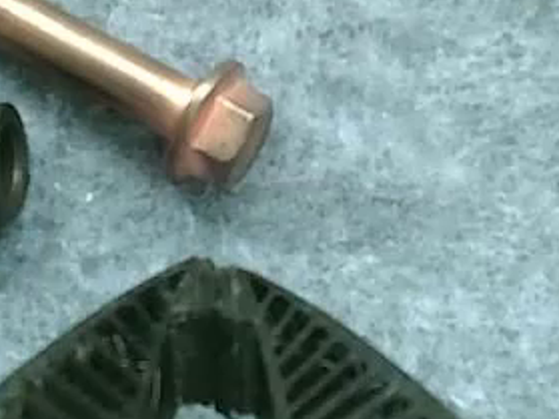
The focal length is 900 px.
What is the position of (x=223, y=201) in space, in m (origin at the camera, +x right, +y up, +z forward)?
(-0.009, 0.001, 0.140)

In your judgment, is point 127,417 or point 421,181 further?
point 421,181

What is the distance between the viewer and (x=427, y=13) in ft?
0.463

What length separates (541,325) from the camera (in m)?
0.139

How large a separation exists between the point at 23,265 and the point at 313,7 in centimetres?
6.0

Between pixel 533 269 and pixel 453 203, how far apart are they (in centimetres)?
1.5

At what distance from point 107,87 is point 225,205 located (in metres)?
0.026

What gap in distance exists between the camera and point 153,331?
0.112 meters

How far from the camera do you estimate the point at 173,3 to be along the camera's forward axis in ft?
0.466

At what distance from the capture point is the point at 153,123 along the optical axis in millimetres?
132

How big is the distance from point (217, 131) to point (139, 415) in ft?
0.141

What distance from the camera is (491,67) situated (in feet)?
0.461

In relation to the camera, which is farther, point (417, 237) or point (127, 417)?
point (417, 237)

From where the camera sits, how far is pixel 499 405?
0.453 feet

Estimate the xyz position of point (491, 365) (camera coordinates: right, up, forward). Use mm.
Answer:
(32, -23, 139)

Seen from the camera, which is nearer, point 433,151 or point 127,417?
point 127,417

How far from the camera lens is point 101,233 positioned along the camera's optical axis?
0.140m

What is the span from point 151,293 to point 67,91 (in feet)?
0.134

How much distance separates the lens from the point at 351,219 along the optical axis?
0.140 metres

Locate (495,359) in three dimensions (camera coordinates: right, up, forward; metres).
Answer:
(0.032, -0.022, 0.139)

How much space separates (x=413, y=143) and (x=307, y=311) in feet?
0.124
